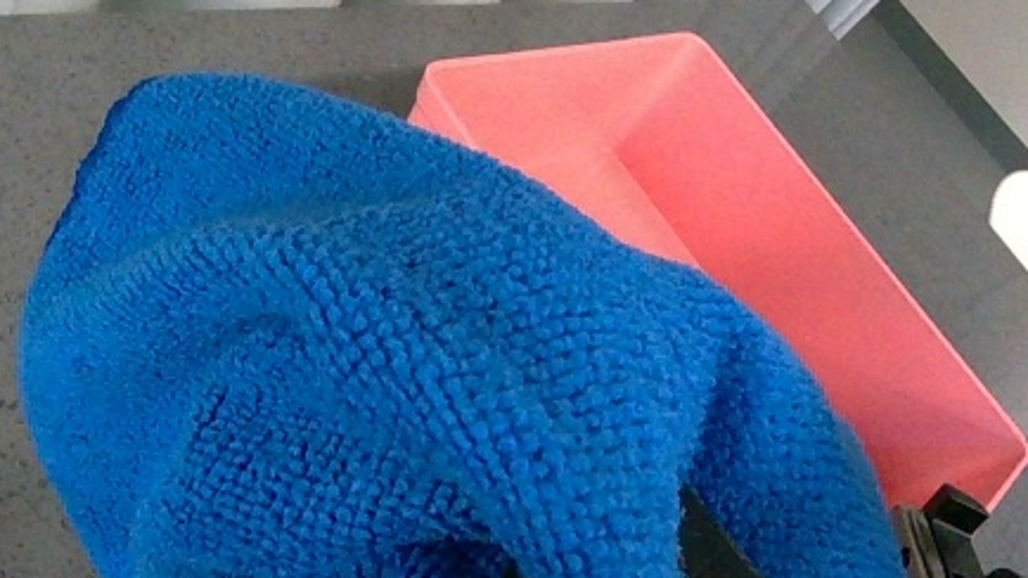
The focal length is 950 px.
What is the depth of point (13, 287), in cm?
39.5
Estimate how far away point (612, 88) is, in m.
0.625
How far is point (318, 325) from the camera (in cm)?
8.8
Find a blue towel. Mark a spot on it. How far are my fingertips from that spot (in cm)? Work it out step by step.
Where the fingertips would meet: at (600, 504), depth ~ 10.2 cm
Blue towel: at (347, 373), depth ~ 8.6 cm
Forward = object depth - fingertip depth = 8.6 - 10.2 = -1.6 cm
Right of the fingertips ~ -2.4 cm
Down from the fingertips ~ -1.5 cm
Distance = sqrt(forward**2 + right**2 + down**2) = sqrt((-1.6)**2 + (-2.4)**2 + (-1.5)**2) = 3.3 cm
